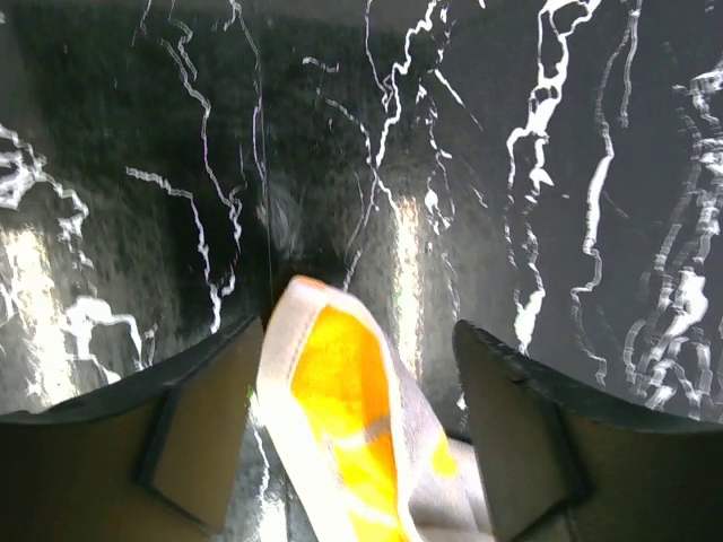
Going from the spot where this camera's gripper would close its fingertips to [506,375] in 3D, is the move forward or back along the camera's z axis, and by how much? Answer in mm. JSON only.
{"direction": "back", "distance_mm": 50}

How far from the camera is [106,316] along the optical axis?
15.1cm

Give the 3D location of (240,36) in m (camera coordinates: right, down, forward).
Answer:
(-0.040, -0.078, 0.143)

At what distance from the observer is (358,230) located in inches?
6.93

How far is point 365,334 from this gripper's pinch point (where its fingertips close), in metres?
0.025

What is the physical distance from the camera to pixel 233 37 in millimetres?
143

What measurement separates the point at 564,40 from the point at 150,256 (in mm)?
189

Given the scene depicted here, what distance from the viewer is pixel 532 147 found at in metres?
0.195

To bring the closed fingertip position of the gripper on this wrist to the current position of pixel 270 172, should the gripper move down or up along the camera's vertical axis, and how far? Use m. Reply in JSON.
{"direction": "up", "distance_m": 0.056}

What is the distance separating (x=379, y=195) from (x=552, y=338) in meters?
0.127

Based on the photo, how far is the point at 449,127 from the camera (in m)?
0.178

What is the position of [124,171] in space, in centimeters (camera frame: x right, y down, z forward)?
(-7.7, -3.4, 14.1)

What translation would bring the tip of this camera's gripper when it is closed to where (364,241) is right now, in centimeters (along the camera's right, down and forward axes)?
(0.2, -3.3, 2.9)

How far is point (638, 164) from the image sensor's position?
0.221 m

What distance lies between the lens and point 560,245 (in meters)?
0.216

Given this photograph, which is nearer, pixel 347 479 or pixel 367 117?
pixel 367 117

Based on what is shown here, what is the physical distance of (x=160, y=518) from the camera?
77mm

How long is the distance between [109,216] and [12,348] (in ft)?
0.176

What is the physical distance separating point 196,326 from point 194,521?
3.25 inches

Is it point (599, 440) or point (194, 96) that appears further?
point (194, 96)

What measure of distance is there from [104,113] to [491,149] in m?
0.146

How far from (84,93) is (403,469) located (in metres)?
0.174

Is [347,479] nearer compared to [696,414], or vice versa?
[347,479]

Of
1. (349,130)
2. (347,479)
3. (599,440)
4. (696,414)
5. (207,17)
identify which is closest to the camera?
(599,440)

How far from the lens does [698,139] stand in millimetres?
232

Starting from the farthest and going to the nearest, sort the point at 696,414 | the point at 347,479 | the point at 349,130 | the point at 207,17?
the point at 696,414
the point at 347,479
the point at 349,130
the point at 207,17

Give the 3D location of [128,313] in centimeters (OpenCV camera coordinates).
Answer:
(-8.2, 1.3, 15.3)
